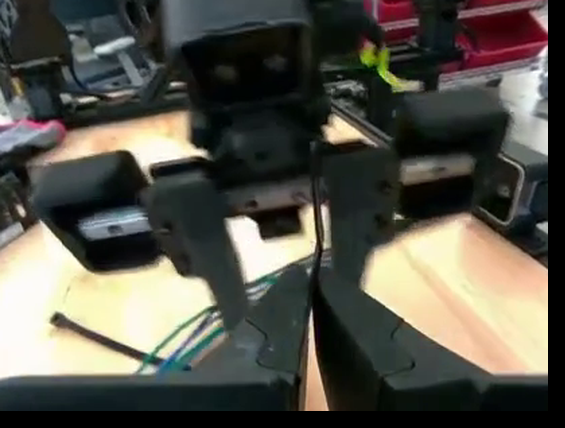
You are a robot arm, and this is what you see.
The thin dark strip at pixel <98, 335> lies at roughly 9.9 inches from the camera.
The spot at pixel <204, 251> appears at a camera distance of 6.8 inches.
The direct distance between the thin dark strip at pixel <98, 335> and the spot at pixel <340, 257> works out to 6.2 inches.
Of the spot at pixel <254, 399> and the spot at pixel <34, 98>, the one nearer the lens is the spot at pixel <254, 399>.
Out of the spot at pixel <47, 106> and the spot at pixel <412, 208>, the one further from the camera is the spot at pixel <47, 106>.
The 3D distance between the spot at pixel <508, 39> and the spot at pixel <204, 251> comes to 115.9 inches.
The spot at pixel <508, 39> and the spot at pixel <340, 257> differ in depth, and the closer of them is the spot at pixel <340, 257>.
